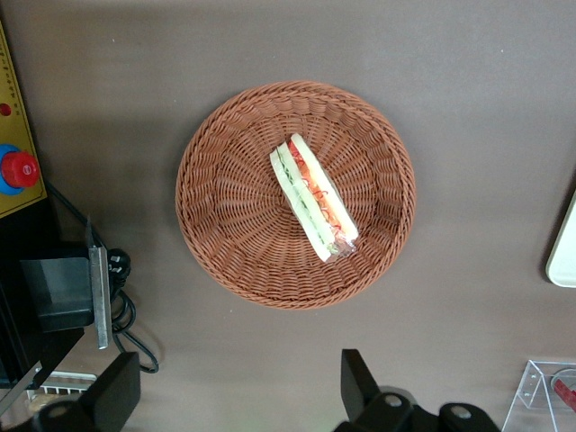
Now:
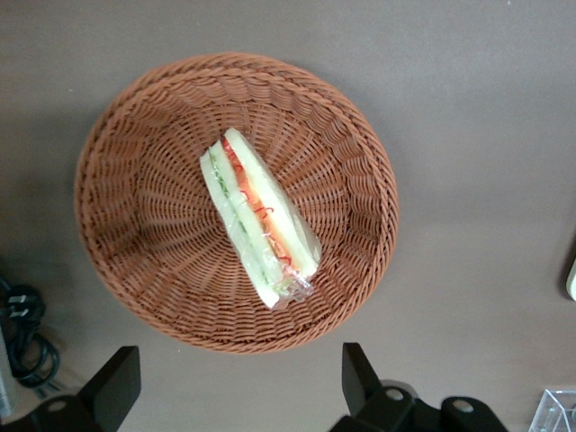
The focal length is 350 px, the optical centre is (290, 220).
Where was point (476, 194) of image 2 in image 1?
[475, 193]
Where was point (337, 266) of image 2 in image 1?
[364, 244]
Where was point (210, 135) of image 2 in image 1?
[277, 138]
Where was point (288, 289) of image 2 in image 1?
[338, 248]
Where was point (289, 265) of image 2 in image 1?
[339, 230]
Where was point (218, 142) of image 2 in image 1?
[284, 143]
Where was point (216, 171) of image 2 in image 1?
[283, 164]
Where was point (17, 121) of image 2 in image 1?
[132, 121]
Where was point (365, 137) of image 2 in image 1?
[394, 144]
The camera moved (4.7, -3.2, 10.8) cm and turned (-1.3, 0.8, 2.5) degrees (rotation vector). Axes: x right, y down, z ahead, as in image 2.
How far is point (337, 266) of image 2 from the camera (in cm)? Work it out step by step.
Match in image 1: (364, 244)
Lens distortion: small
With the camera's turn undone = (364, 244) rotated by (1.3, -0.8, -2.5) degrees = (360, 233)
Parallax in y = 233 - 266 = -33 px
Pixels from centre = 233 - 220 = 13 px
Depth = (focal length * move down - pixels from centre * move ahead) / parallax = (350 * (-3.2) - 13 * 10.8) / (-33) = (-1120 - 140.4) / (-33) = -1260.4 / (-33) = 38.2 cm
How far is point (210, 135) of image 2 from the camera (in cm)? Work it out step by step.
Match in image 1: (277, 138)
Lens distortion: small
With the camera's turn undone = (277, 138) rotated by (1.3, -0.8, -2.5) degrees = (268, 130)
Parallax in x = 268 - 210 = 58 px
Pixels from centre = 268 - 290 = -22 px
Depth = (focal length * move right - pixels from centre * move ahead) / parallax = (350 * 4.7 - (-22) * 10.8) / 58 = (1645 - (-237.6)) / 58 = 1882.6 / 58 = 32.5 cm
